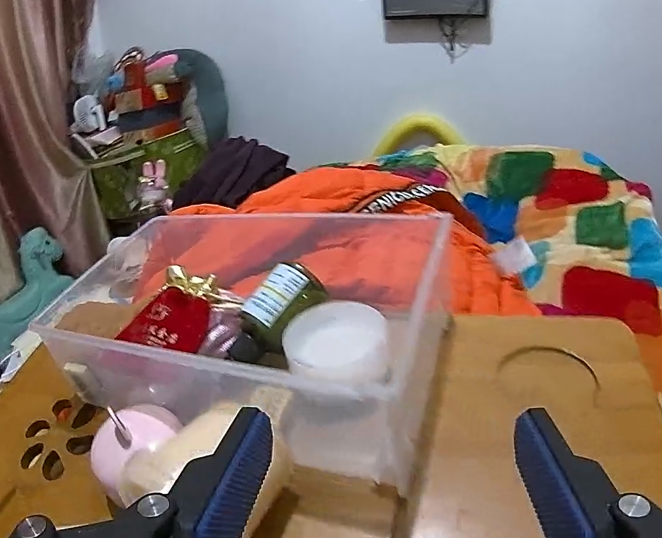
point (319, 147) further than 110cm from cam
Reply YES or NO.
YES
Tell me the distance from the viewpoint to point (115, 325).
33.0cm
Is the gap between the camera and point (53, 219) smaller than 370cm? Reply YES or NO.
YES
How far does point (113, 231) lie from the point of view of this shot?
191.6cm
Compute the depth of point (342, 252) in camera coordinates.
32.1cm
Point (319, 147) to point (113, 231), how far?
102.4cm
